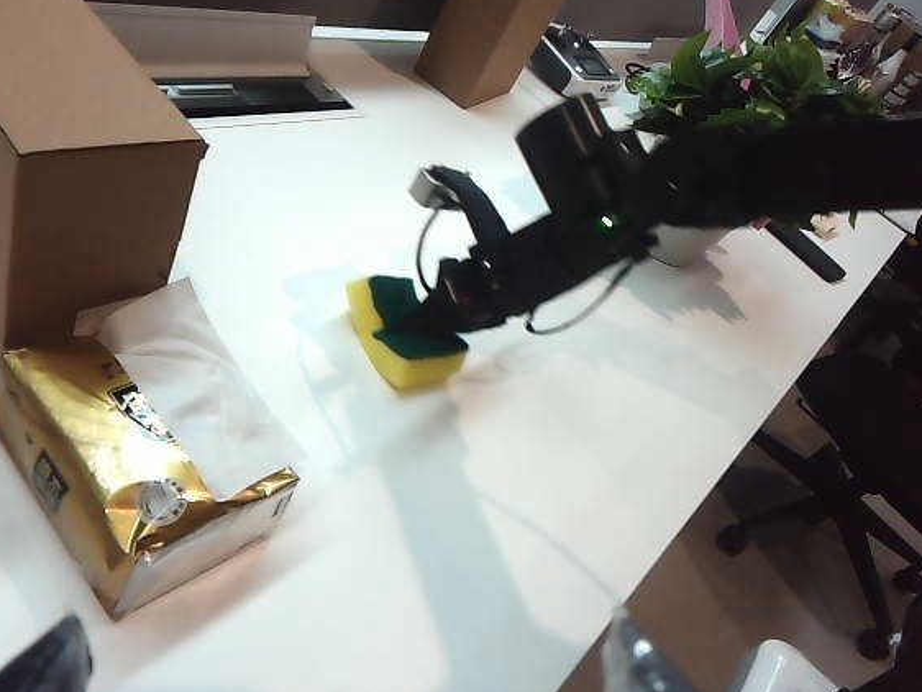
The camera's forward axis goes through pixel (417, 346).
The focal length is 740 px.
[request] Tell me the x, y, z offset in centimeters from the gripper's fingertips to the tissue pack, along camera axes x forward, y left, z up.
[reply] [25.3, 12.2, -3.9]
